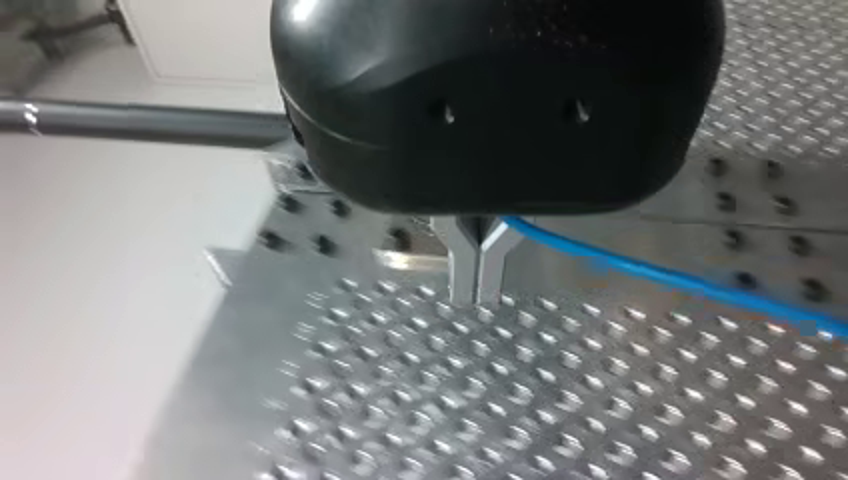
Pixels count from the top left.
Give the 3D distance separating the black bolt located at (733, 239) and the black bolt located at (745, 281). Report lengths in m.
0.028m
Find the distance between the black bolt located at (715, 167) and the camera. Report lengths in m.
0.353m
